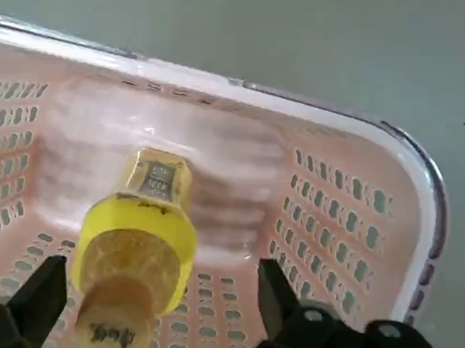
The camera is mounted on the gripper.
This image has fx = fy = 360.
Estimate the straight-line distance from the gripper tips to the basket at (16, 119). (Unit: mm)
The gap is 196 millimetres.
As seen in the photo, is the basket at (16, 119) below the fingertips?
No.
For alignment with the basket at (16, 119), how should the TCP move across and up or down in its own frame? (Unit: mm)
Move 128 millimetres to the left and 58 millimetres up.
